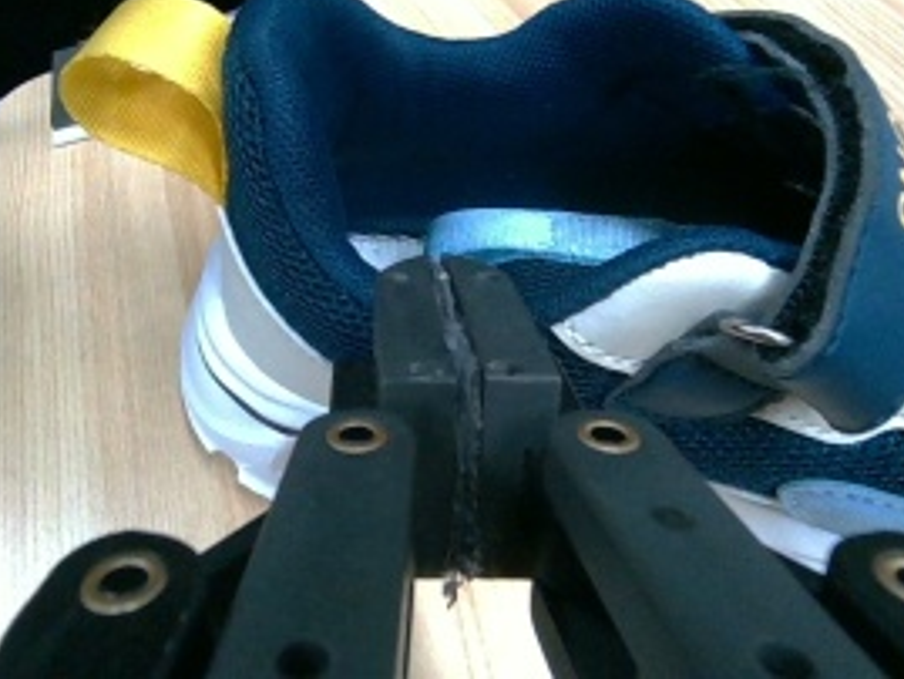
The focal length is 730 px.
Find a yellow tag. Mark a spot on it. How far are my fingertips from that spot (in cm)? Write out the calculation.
Where the fingertips would meet: at (432, 330), depth ≈ 11.2 cm
Yellow tag: at (142, 82), depth ≈ 11.4 cm
Ahead = object depth - fingertip depth = 11.4 - 11.2 = 0.2 cm
Right of the fingertips ≈ -4.5 cm
Down from the fingertips ≈ -3.9 cm
Distance = √(ahead² + right² + down²) = √(0.2² + (-4.5)² + (-3.9)²) = 6.0 cm
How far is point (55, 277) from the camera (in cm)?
22.2
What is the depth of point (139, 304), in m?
0.212
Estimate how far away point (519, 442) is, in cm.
7.7
